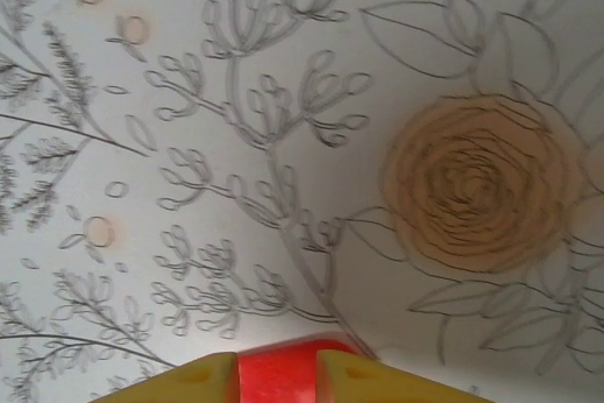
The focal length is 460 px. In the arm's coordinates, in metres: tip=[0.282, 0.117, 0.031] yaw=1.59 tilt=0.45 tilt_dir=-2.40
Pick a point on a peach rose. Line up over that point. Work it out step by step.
Peach rose: at (478, 182)
Spot straight below the gripper: (302, 333)
Offset right in the picture ~ 0.040 m
Offset up in the picture ~ 0.038 m
Picture right, in the arm's axes = (cos(yaw), sin(yaw)) = (cos(1.59), sin(1.59)) = (-0.019, 1.000)
Picture up, in the arm's axes = (-sin(yaw), cos(yaw)) = (-1.000, -0.019)
Move = offset right * picture right + offset up * picture up = 0.040 * (-0.019, 1.000) + 0.038 * (-1.000, -0.019) = (-0.039, 0.039) m
Target = tip + move = (0.282, 0.117) + (-0.039, 0.039) = (0.243, 0.156) m
Length of the move = sqrt((-0.039)**2 + 0.039**2) = 0.055 m
Lined up before moving (within 0.02 m)? 0.055 >= 0.02, so no
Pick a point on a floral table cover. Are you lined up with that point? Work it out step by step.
Floral table cover: at (246, 94)
Spot straight below the gripper: (302, 333)
Offset right in the picture ~ -0.013 m
Offset up in the picture ~ 0.059 m
Picture right, in the arm's axes = (cos(yaw), sin(yaw)) = (cos(1.59), sin(1.59)) = (-0.019, 1.000)
Picture up, in the arm's axes = (-sin(yaw), cos(yaw)) = (-1.000, -0.019)
Move = offset right * picture right + offset up * picture up = -0.013 * (-0.019, 1.000) + 0.059 * (-1.000, -0.019) = (-0.059, -0.014) m
Target = tip + move = (0.282, 0.117) + (-0.059, -0.014) = (0.223, 0.103) m
Length of the move = sqrt((-0.059)**2 + (-0.014)**2) = 0.061 m
Lined up (within 0.02 m)? 0.061 >= 0.02, so no
